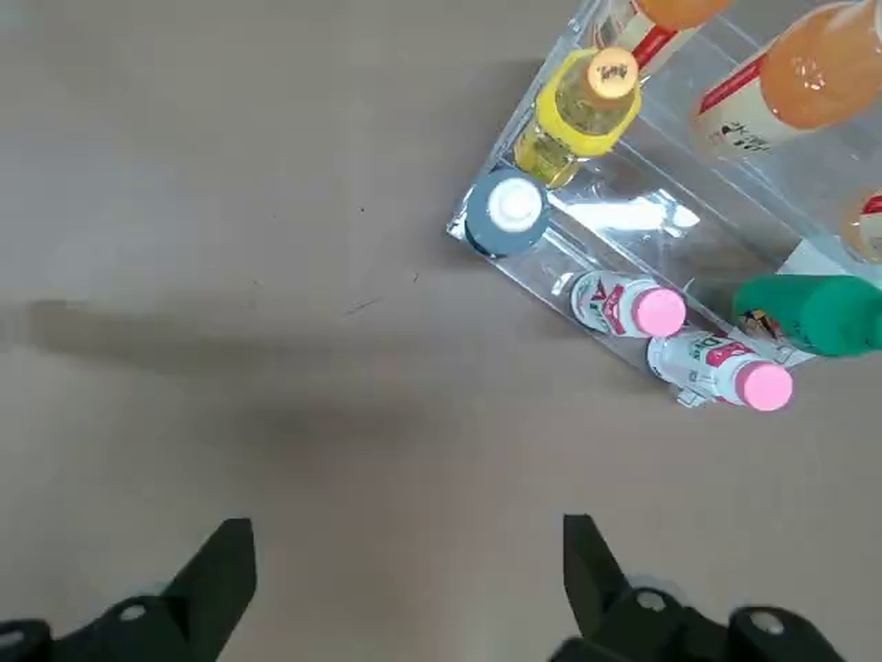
> Which direction should the yellow bottle at (x=589, y=102) be nudged, left or right, to bring it sideways toward the red-white bottle at (x=816, y=76) in the picture?
right
> In the camera image, the yellow bottle at (x=589, y=102) is absent from which side of the red-white bottle at (x=816, y=76): left or right?
right
